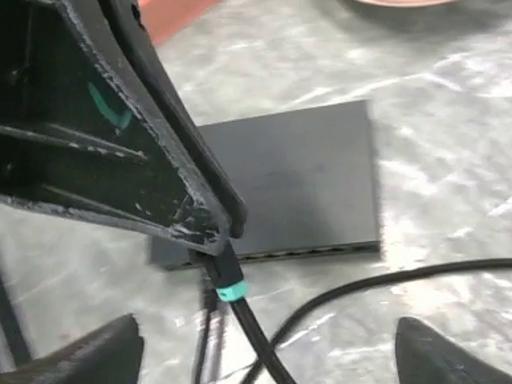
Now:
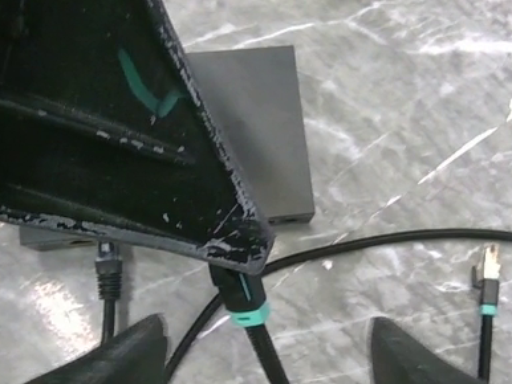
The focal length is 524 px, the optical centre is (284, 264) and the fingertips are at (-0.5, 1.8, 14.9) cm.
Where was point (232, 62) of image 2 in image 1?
[312, 117]
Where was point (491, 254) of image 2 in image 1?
out of view
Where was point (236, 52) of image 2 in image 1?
[318, 108]
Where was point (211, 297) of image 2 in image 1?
[289, 313]
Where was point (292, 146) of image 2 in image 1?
[363, 183]
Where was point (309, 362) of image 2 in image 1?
[373, 377]
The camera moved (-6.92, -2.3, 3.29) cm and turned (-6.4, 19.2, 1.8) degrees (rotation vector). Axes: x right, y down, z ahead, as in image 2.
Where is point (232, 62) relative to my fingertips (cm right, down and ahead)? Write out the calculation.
In image 1: (312, 117)
Lens distortion: small
Without the rotation = (312, 117) rotated by (6.4, -19.2, -1.8) degrees = (124, 45)
Shift in x = 124 - 232 = -108 px
Pixels from centre = 124 - 284 = -160 px
Depth = (focal length · move right - pixels from centre · move ahead) / shift = (524 · (-6.92) - (-160) · 3.29) / (-108) = (-3626.08 - (-526.4)) / (-108) = -3099.68 / (-108) = 28.7 cm
Right of the camera = (x - centre x) · depth / focal length = (232 - 284) · 28.7 / 524 = -2.8 cm
Down from the camera = (y - centre y) · depth / focal length = (62 - 264) · 28.7 / 524 = -11.1 cm
From the fingertips = (right, down, depth) - fingertips = (-2.8, -11.1, 28.7) - (-0.5, 1.8, 14.9) = (-2.3, -12.9, 13.8) cm
Between the fingers? no
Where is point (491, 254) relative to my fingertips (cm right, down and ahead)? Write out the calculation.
In image 1: out of view, so can't triangulate
Depth by eye ≈ 30.7 cm
Right of the camera = (x - centre x) · depth / focal length = (491 - 284) · 30.7 / 524 = 12.1 cm
Down from the camera = (y - centre y) · depth / focal length = (254 - 264) · 30.7 / 524 = -0.6 cm
From the fingertips = (right, down, depth) - fingertips = (12.1, -0.6, 30.7) - (-0.5, 1.8, 14.9) = (12.6, -2.4, 15.8) cm
Between the fingers? no
